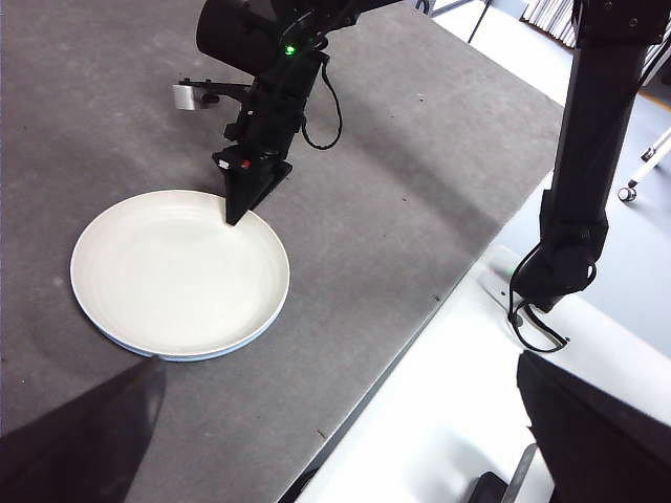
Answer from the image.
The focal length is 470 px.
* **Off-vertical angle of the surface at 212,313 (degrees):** 89
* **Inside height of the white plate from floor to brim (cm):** 1.6
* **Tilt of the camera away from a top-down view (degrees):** 40
